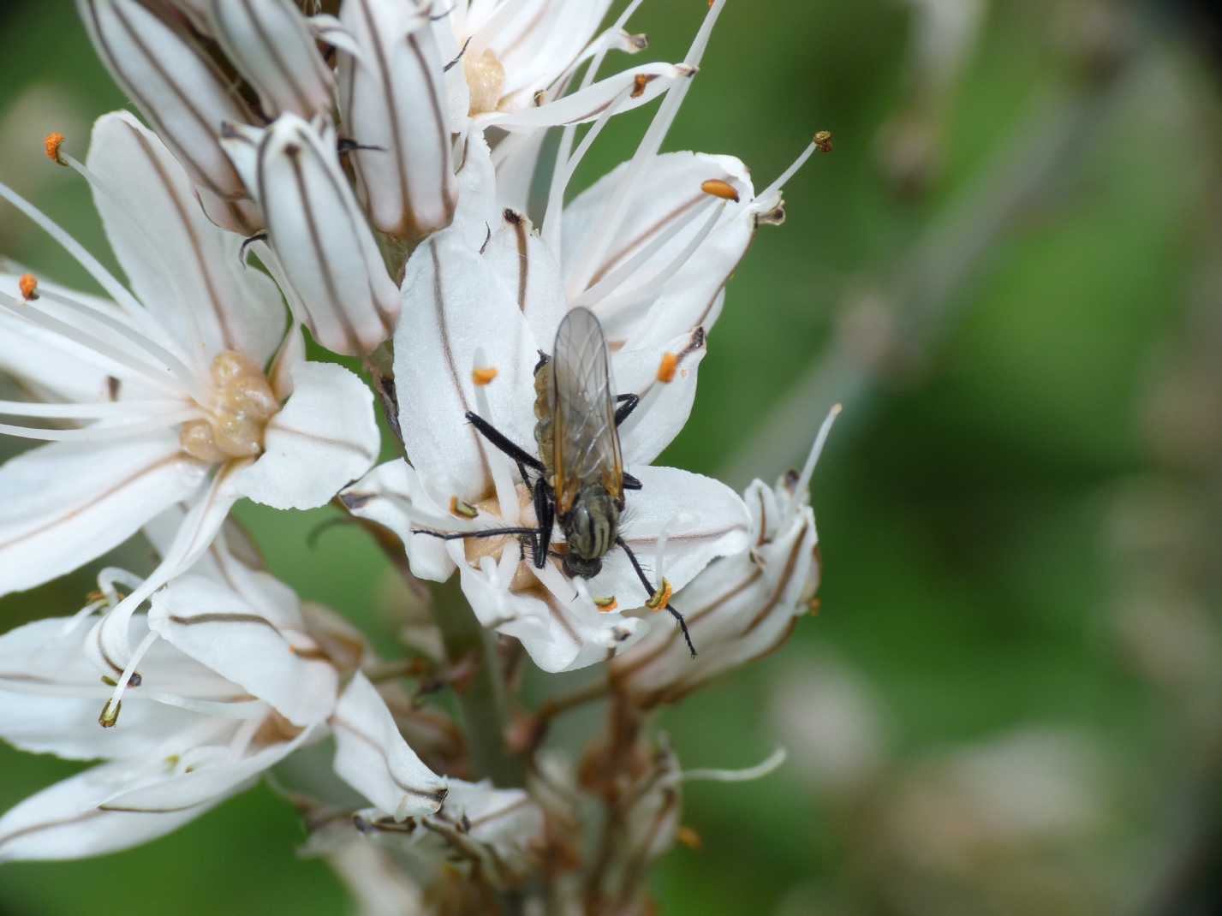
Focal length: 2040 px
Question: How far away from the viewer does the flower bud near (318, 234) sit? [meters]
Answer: It's 0.079 m away.

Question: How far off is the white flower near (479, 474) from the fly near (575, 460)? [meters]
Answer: 0.005 m

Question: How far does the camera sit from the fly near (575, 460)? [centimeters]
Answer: 8.5 cm.

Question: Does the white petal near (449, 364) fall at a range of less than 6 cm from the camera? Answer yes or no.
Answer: No.

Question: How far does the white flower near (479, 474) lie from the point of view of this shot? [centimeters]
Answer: The camera is 8.7 cm from the white flower near (479, 474).

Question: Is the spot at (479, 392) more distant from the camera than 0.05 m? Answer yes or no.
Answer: Yes.

